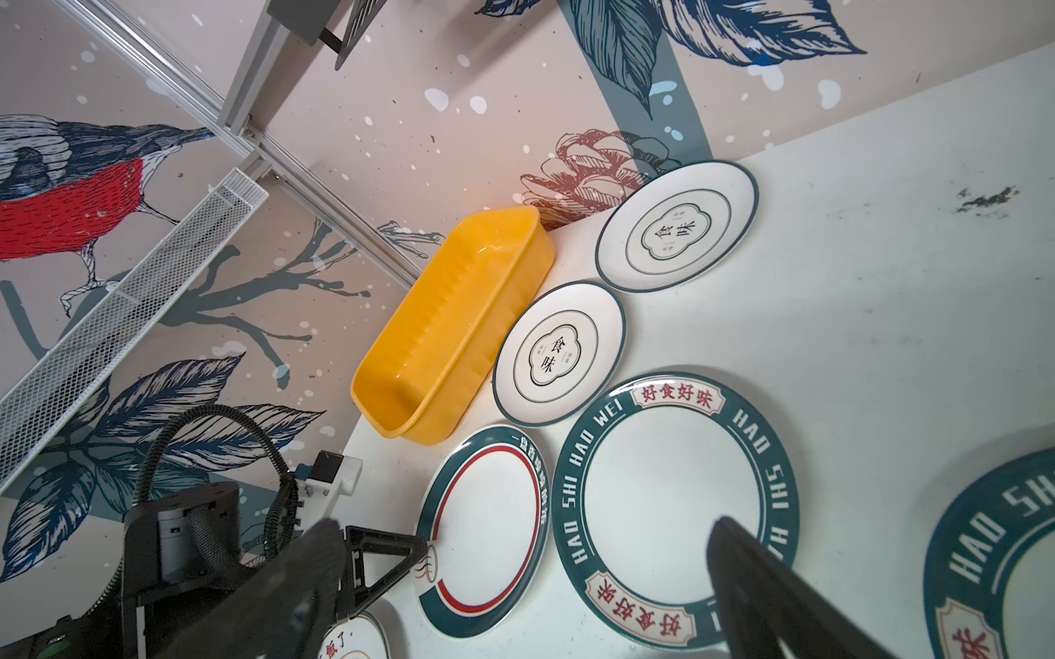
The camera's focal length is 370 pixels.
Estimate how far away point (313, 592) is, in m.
0.08
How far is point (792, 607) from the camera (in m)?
0.07
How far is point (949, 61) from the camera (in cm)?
32.3
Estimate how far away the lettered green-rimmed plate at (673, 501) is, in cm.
25.7
